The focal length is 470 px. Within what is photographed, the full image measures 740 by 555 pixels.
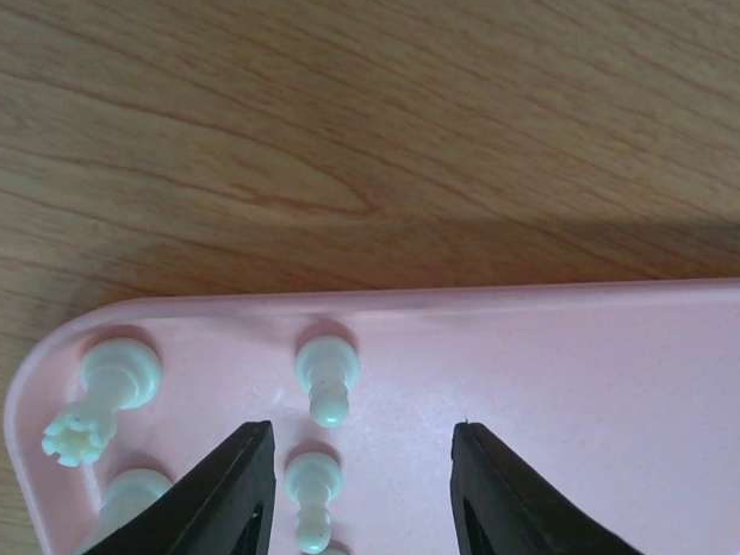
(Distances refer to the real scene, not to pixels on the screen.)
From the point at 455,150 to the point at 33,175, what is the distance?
0.091m

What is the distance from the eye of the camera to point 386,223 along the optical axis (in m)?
0.109

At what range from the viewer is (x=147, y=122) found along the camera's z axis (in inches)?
3.76

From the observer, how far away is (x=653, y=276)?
0.398 feet

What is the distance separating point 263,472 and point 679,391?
11.6 centimetres

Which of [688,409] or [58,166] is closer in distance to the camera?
[58,166]

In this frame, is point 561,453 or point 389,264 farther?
point 561,453

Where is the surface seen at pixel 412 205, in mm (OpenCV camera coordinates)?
(10, -17, 108)

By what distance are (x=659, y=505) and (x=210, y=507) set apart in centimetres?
14.7

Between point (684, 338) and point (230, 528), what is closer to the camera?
point (230, 528)

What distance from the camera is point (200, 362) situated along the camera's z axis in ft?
0.369

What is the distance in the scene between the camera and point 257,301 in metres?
0.099

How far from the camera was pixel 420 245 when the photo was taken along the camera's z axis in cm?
11.1

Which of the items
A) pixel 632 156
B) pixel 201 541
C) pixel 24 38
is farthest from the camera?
pixel 632 156

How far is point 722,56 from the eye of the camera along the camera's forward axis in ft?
0.340

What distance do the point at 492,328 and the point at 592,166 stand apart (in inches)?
1.77

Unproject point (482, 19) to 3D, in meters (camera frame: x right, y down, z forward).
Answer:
(0.023, -0.053, 0.096)

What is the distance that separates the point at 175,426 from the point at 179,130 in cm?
7.3

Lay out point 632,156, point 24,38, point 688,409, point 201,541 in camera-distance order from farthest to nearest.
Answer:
point 688,409 > point 632,156 > point 24,38 > point 201,541

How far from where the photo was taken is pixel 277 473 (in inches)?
4.98

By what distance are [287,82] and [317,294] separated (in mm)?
45

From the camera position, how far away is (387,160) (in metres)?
0.104

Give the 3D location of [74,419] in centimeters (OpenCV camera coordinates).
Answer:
(-5.5, 2.6, 8.4)
